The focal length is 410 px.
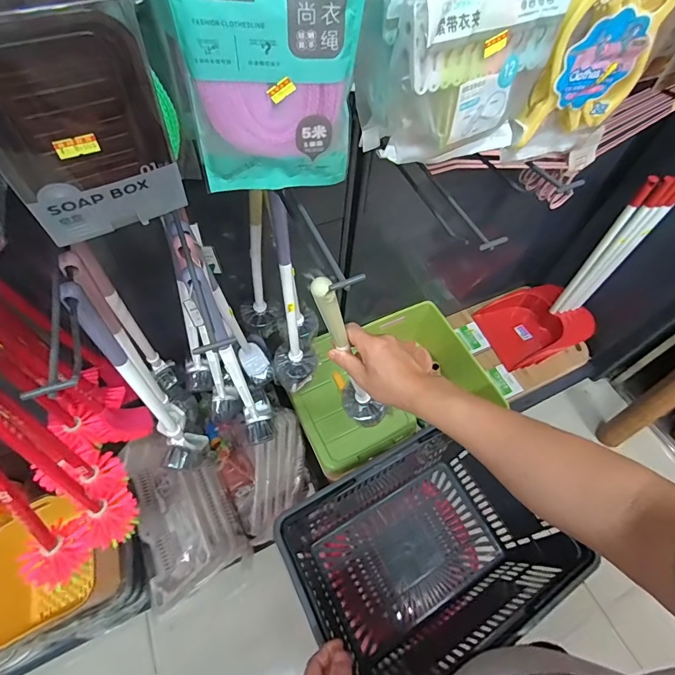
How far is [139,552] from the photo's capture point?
1.107m

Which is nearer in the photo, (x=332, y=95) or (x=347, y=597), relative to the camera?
(x=332, y=95)

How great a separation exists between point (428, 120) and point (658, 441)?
6.193 feet

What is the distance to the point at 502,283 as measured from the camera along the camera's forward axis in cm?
166.1

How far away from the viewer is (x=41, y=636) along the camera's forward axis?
925 millimetres

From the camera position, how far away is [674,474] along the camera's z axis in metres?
1.639

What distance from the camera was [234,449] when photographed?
117.5 centimetres

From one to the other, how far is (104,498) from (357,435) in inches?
22.56

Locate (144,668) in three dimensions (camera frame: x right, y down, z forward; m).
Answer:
(-0.708, 1.195, 1.666)

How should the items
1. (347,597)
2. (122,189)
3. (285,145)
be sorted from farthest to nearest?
1. (347,597)
2. (285,145)
3. (122,189)

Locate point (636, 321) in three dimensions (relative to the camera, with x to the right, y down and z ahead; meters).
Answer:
(1.073, -0.069, 1.465)

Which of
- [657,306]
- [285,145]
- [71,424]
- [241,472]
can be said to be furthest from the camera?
[657,306]

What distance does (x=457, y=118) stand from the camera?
0.308 metres

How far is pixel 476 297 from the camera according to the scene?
1721 millimetres

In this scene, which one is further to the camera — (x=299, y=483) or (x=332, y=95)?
(x=299, y=483)

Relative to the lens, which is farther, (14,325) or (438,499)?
(438,499)

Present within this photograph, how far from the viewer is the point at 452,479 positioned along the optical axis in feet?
3.435

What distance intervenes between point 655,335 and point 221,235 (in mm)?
1549

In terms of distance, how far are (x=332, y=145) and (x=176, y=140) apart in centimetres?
14.8

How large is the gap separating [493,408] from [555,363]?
128.9 cm

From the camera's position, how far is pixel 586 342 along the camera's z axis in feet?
5.189

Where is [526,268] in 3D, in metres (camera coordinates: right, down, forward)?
(0.744, -0.283, 1.579)

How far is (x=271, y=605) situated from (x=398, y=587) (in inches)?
28.84
